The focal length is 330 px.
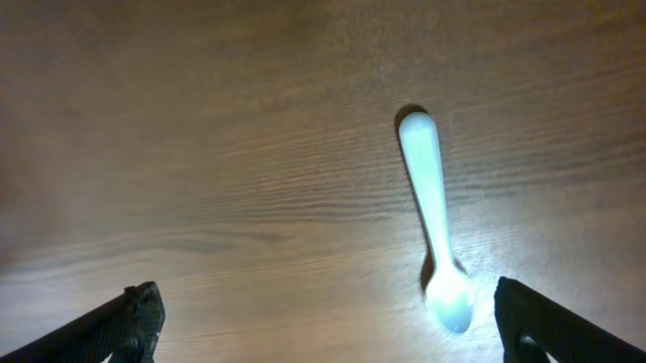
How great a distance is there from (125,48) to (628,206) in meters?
0.336

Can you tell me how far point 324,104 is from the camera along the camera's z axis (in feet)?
0.669

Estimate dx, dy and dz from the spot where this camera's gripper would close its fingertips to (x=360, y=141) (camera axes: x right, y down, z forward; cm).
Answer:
(2.6, -6.0, 11.4)

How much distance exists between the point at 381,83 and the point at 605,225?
0.178 metres

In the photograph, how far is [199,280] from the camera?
0.812 ft

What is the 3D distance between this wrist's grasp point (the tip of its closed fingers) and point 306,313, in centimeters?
17.0

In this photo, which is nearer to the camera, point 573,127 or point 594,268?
point 573,127

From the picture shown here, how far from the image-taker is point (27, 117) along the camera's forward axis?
0.217 metres

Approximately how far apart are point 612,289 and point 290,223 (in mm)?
233

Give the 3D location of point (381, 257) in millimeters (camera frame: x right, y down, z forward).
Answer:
(43, 55, 233)

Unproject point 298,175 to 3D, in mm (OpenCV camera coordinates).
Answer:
(-14, -3, 218)

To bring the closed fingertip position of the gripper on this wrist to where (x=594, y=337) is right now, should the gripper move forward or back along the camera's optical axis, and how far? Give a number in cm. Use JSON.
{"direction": "back", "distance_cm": 3.2}

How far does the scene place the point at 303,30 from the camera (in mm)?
192

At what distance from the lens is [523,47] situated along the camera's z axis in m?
0.188

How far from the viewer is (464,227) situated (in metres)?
0.222

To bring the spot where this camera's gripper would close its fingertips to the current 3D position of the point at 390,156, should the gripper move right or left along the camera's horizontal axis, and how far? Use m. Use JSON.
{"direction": "right", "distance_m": 0.045}

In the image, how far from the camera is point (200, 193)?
22.6 centimetres

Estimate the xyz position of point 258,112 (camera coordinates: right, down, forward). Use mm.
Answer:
(-39, -43, 207)

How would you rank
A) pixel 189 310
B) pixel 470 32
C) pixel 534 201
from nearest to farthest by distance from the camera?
pixel 470 32 < pixel 534 201 < pixel 189 310

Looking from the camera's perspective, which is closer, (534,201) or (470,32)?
(470,32)

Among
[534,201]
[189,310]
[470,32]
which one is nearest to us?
[470,32]

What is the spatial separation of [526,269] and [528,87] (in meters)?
0.126

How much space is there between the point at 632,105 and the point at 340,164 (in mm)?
177

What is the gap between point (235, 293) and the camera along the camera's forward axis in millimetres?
249

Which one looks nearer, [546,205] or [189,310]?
[546,205]

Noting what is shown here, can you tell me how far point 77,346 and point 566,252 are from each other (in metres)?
0.271

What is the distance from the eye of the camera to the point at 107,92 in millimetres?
209
